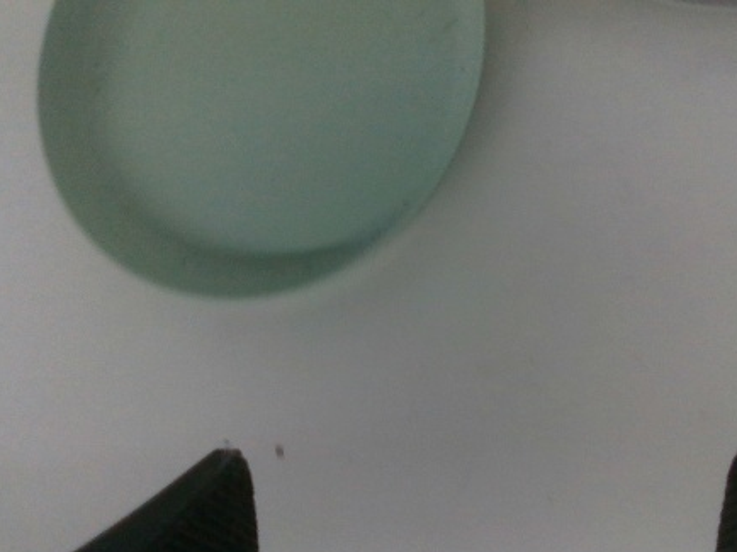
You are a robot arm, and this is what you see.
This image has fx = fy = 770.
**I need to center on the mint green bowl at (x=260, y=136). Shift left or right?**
Left

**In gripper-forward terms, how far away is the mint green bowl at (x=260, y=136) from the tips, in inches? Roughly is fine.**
9 in

